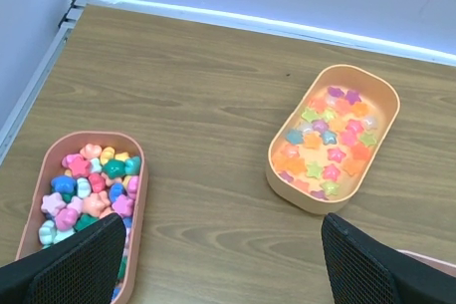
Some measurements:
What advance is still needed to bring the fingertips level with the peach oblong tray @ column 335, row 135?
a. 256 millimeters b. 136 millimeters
a
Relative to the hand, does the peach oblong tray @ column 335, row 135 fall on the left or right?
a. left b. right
b
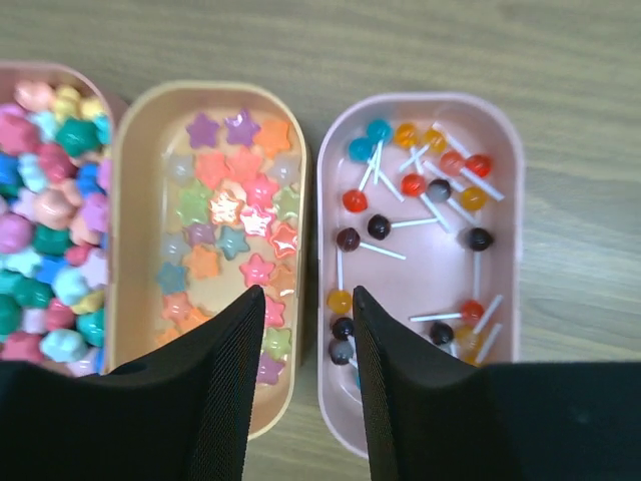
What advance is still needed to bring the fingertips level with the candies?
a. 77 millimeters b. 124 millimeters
a
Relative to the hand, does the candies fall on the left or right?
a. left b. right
a
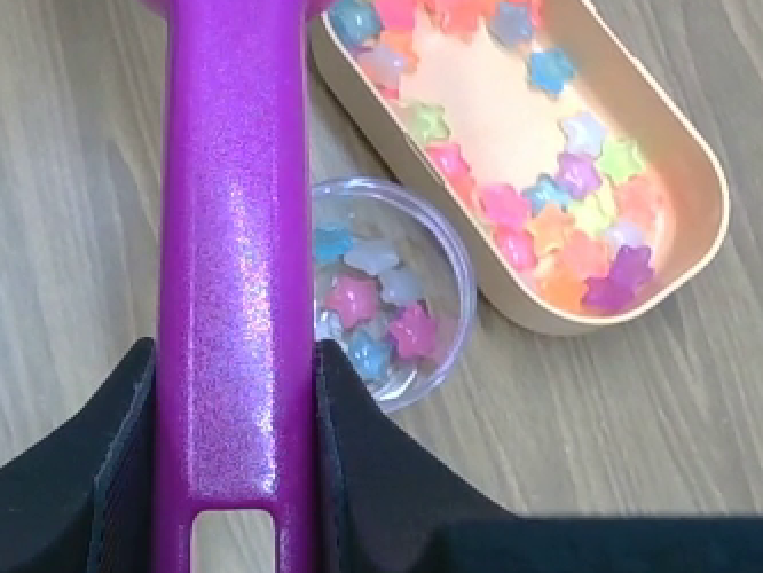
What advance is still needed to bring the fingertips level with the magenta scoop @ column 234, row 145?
19 millimeters
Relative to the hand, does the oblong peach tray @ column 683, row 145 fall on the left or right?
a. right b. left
a
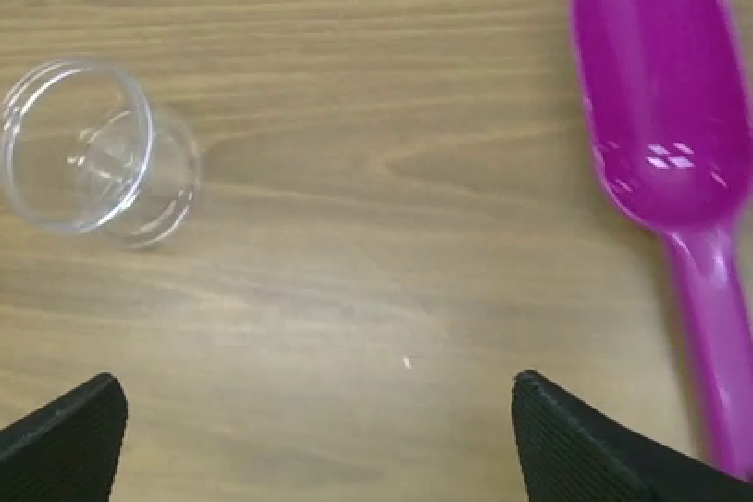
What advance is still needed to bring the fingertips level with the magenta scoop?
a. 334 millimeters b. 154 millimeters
b
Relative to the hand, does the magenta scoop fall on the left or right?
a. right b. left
a
